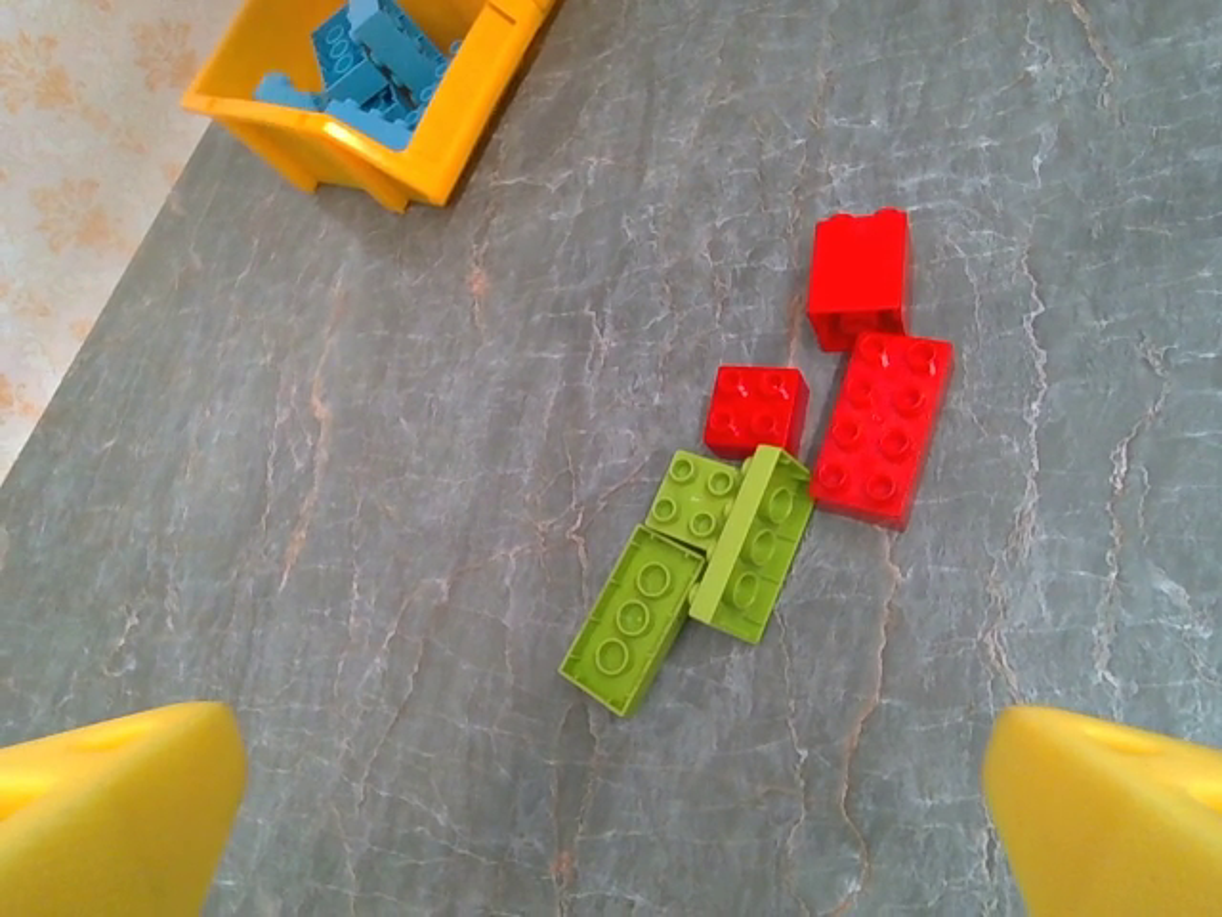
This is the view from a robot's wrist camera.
If a pointer moved straight across the picture from right to left, would it pass the small lime green brick at <613, 660> before the small red lego at <875, 447>? -> No
Suppose I rotate this shot 90° counterclockwise to make it portrait. Will the small red lego at <875, 447> sit lower or higher in the frame than the small lime green brick at <613, 660>? -> Higher
Going from the top of the image toward the bottom, which do you get to later: the small red lego at <875, 447> or the small lime green brick at <613, 660>? -> The small lime green brick
Scanning this photo from top to bottom, which of the small lime green brick at <613, 660> or the small red lego at <875, 447> do you reach last? -> The small lime green brick
